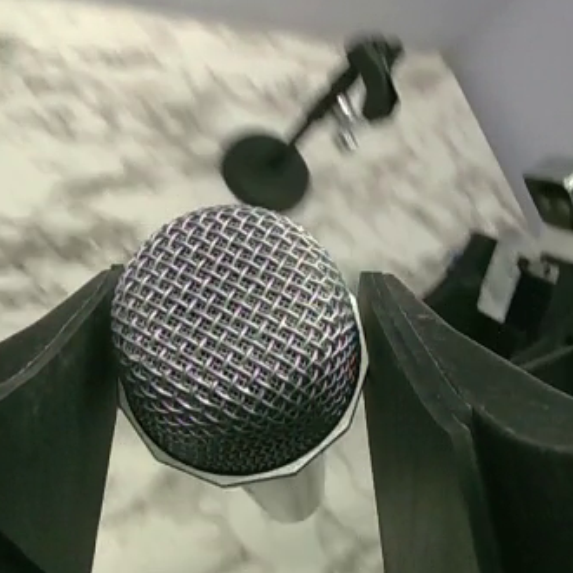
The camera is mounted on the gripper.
(1) Not the length, the width: how wide is the silver microphone at [238, 341] (centimeters)?
Solution: About 5.0 centimetres.
